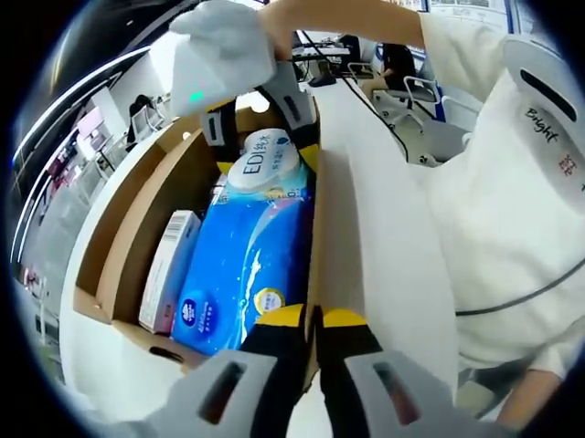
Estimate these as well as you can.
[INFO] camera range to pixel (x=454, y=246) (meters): 0.162
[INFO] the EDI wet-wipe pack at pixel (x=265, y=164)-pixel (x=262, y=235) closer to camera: pixel (x=262, y=235)
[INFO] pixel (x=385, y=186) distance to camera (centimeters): 22.9
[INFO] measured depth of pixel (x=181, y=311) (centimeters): 11.6
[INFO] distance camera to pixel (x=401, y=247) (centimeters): 18.0
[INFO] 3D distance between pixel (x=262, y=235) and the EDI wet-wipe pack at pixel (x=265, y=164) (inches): 3.2
